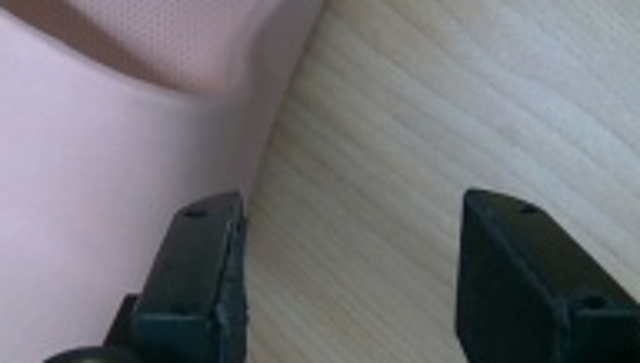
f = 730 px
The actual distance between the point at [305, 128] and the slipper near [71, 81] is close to 9.7cm.
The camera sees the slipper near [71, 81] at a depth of 13.2cm.
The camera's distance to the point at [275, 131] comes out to 21.9cm.
